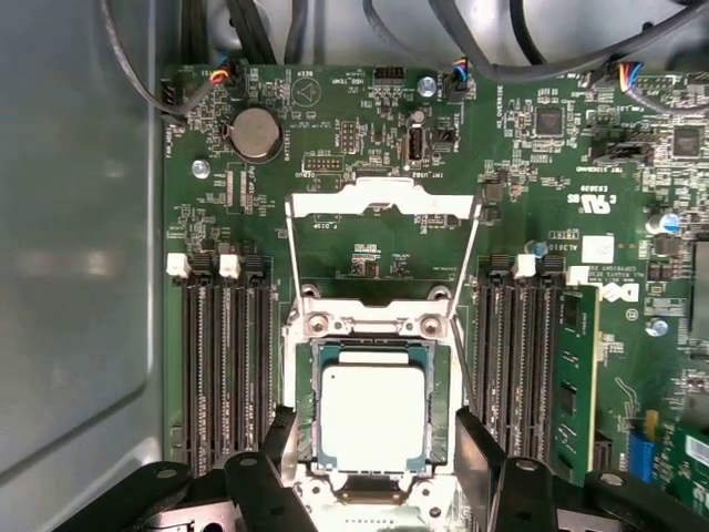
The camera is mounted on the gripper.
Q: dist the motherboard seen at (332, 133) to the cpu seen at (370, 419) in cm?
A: 12.2
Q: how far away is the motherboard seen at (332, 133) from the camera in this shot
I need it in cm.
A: 18.7
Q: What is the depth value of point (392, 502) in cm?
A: 18.8
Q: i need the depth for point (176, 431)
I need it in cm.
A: 19.2
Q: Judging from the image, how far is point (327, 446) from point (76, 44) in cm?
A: 16.9
